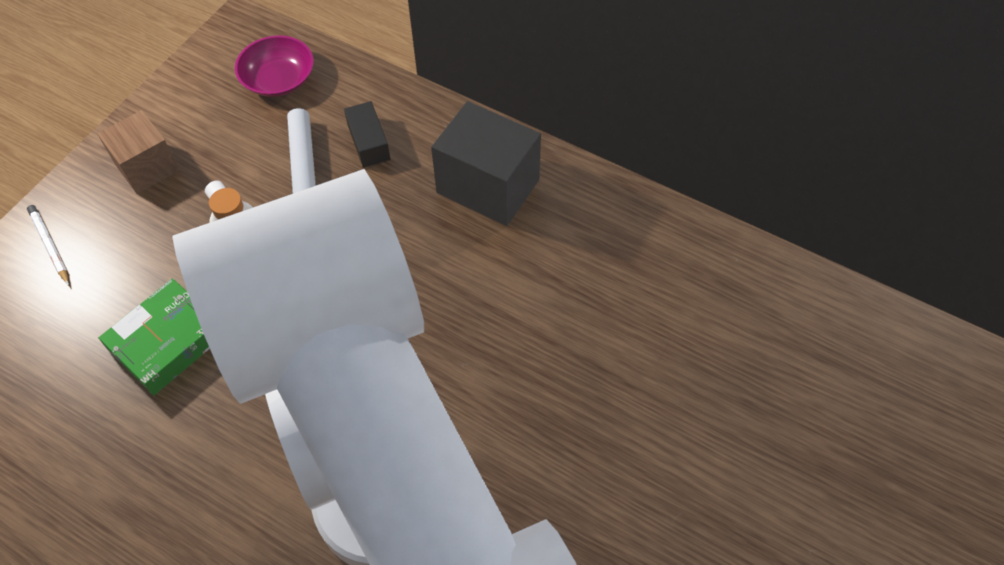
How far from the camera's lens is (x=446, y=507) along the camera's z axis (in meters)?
0.46

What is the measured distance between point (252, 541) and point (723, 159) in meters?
0.98

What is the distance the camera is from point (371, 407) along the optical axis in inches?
18.04

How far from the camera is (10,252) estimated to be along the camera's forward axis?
39.64 inches

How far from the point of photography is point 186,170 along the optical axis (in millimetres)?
1060

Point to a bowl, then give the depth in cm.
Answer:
[274,65], 113.4 cm

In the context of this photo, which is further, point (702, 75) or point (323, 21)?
point (323, 21)

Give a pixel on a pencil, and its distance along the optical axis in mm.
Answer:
[47,242], 1002 mm

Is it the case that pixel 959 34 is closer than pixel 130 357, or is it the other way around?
pixel 130 357

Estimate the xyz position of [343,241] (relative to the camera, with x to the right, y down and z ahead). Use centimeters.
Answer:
(-7.6, -2.0, 45.5)

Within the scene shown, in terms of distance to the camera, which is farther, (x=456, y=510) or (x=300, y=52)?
(x=300, y=52)

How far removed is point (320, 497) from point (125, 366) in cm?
35.4

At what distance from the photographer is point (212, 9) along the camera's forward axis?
2.10 m

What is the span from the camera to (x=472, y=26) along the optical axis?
62.59 inches

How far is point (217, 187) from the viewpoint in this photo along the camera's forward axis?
1.02 meters

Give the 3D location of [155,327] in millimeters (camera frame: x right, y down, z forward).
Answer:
(-338, 44, 927)

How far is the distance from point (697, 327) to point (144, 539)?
558 millimetres

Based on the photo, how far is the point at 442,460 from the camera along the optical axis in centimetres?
46.7

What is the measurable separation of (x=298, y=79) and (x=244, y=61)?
0.218 feet
